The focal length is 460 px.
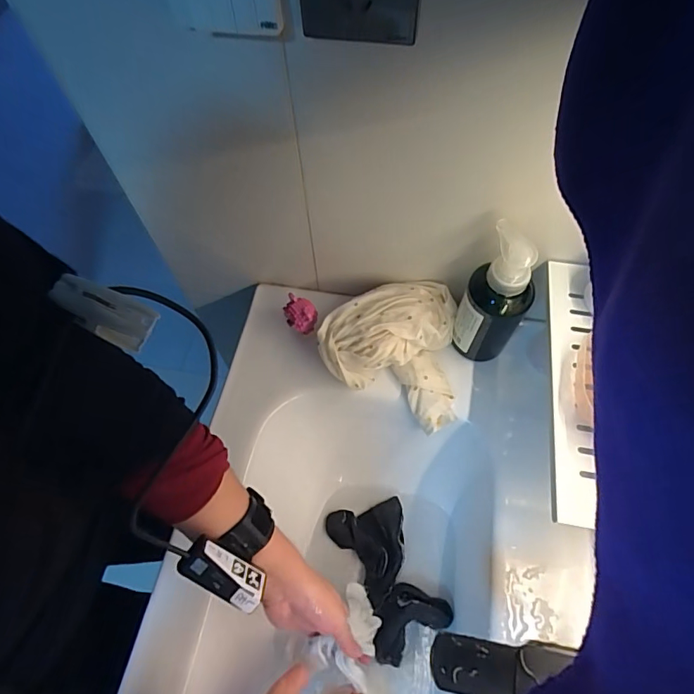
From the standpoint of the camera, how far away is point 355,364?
546 millimetres

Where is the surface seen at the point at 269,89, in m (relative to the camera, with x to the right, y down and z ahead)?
(-0.066, -0.218, 0.389)

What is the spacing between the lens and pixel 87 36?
39.4 centimetres

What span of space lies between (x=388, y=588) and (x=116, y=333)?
18.41 inches

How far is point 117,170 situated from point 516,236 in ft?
1.436

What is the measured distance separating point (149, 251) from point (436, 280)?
1.262ft

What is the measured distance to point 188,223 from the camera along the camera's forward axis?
56.4cm

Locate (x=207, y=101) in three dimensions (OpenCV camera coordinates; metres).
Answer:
(-0.125, -0.221, 0.413)

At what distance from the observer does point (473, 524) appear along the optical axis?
59.3 centimetres

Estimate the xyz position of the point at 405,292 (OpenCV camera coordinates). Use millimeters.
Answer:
(72, -67, 563)

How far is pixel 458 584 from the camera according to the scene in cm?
57.5

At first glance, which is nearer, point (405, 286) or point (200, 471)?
point (200, 471)

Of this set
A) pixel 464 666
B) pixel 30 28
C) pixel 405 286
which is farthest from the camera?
pixel 405 286

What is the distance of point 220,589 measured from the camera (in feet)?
1.212

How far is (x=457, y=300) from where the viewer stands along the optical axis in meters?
0.580

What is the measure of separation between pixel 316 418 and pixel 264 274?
209 mm

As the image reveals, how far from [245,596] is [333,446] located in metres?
0.262

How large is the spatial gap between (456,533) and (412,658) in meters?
0.153

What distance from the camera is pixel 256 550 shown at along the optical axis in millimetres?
416

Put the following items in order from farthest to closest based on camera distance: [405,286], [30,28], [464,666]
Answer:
[405,286]
[30,28]
[464,666]

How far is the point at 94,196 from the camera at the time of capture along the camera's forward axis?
0.555m

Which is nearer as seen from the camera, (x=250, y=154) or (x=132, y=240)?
(x=250, y=154)

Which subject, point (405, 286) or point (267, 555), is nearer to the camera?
point (267, 555)
